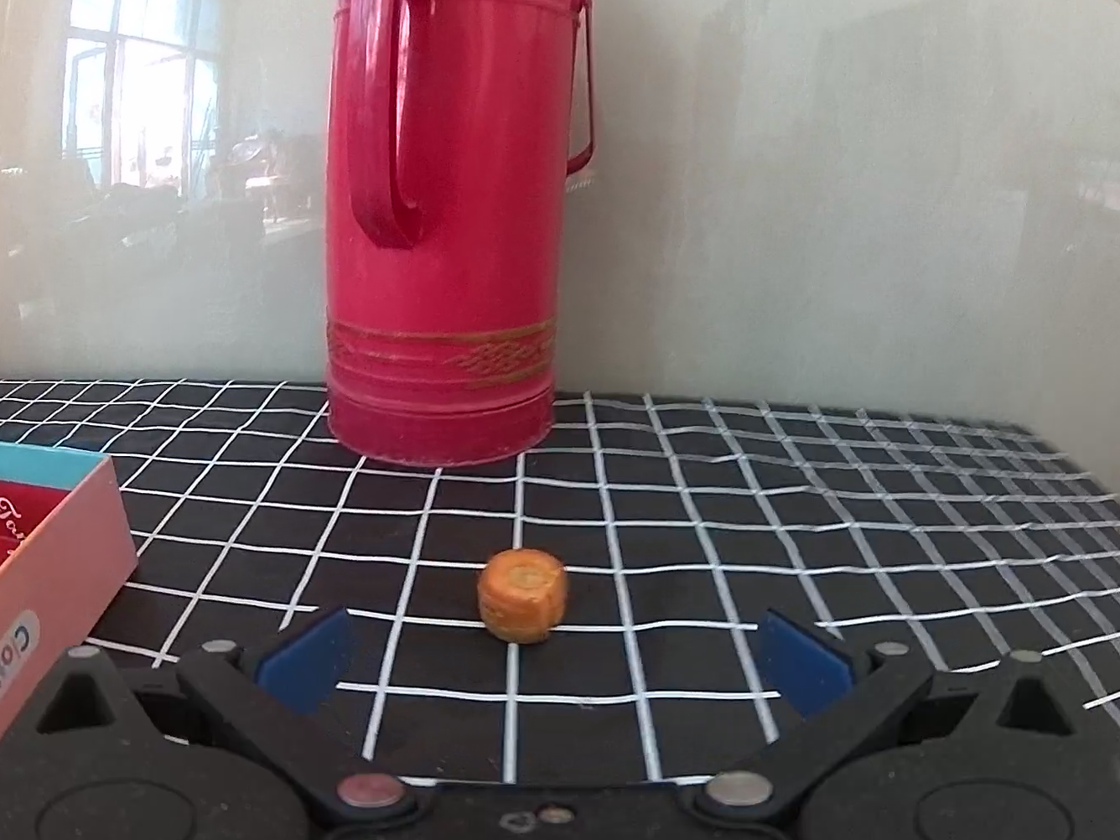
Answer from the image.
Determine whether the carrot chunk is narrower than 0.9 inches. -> No.
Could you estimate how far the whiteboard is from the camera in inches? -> This photo doesn't show any whiteboard.
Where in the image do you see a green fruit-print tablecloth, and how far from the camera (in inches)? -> The camera can't see the green fruit-print tablecloth from here.
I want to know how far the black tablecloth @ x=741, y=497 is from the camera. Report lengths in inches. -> 13.2 inches.
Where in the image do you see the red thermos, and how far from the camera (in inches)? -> x=452, y=187, 10.9 inches
